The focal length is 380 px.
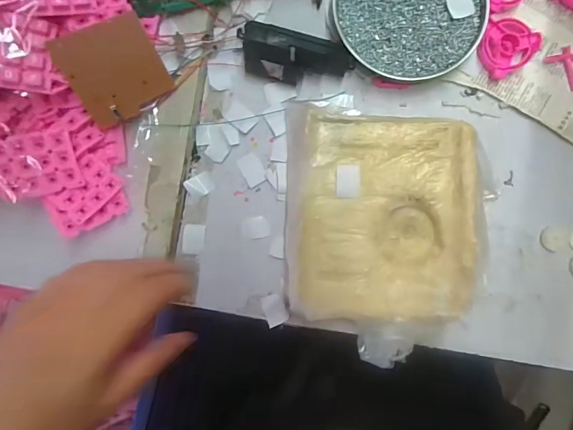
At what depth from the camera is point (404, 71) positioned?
0.34 m

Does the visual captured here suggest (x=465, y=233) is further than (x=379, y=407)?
No

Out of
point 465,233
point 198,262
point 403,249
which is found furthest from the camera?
point 198,262

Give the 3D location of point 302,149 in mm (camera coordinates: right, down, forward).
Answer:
(16, -59, 338)

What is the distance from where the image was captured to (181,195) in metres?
0.38

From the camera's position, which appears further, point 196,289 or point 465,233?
point 196,289

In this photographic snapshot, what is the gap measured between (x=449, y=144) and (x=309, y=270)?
0.17 meters

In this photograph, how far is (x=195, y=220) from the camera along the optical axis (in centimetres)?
38.1

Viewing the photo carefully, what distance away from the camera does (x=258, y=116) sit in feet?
1.22

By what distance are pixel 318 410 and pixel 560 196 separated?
31.4 cm

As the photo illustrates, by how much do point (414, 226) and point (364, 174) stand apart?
0.07m

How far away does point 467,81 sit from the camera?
34.1 cm

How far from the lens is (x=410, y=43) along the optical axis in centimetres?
33.8

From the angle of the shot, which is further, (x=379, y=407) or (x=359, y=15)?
(x=379, y=407)

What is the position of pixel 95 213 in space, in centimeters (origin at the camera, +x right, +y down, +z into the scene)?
(-16.4, -0.3, 36.0)

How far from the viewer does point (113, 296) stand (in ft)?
0.84

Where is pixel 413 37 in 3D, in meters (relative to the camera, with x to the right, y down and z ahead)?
(0.119, -0.166, 0.338)

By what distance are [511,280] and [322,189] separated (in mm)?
200

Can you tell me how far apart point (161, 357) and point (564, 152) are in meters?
0.38

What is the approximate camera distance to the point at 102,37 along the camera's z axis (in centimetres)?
32.0

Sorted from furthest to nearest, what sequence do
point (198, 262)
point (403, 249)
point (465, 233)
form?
point (198, 262) → point (403, 249) → point (465, 233)

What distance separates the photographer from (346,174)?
33.6cm

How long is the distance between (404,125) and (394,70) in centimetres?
5.7
